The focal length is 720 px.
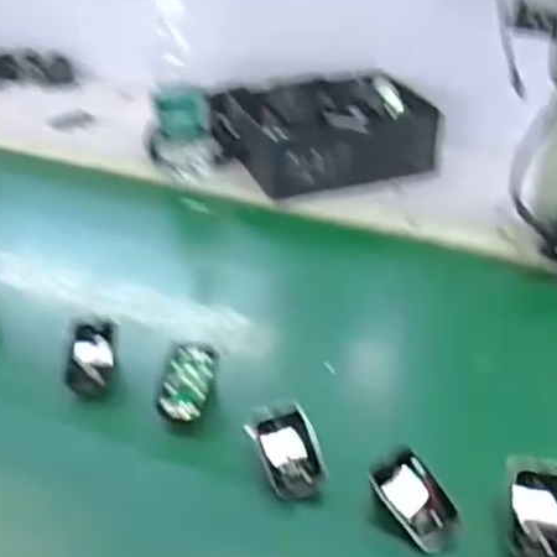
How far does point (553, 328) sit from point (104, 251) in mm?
630

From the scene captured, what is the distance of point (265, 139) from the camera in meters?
0.886

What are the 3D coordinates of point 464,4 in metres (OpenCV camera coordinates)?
(0.353, -0.519, 1.356)

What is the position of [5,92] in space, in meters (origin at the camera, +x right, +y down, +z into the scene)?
(-0.473, -0.324, 1.282)

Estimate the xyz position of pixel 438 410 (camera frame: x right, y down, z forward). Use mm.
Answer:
(231, 190, 1033)

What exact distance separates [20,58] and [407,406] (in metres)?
0.918

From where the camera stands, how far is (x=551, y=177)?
0.752 metres

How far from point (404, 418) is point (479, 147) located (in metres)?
0.608

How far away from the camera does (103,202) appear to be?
1.050 metres

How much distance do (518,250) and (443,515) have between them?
395 mm

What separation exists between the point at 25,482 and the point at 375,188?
1.802 ft

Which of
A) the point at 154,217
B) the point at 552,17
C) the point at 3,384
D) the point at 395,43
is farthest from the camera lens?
the point at 395,43

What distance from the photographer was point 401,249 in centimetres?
105.7

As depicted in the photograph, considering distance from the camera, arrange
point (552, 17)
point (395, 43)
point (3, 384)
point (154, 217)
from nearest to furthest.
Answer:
point (552, 17) → point (3, 384) → point (154, 217) → point (395, 43)

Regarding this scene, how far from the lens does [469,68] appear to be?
1.393m

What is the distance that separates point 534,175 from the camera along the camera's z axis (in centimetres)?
74.4

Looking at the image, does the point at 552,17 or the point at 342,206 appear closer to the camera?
the point at 552,17

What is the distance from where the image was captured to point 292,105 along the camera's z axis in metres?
0.977

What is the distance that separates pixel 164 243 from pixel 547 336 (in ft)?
1.803

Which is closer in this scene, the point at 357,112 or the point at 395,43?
the point at 357,112

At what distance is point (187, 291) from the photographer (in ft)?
3.549

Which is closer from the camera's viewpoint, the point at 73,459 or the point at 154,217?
the point at 73,459

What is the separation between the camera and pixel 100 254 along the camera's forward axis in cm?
105.3
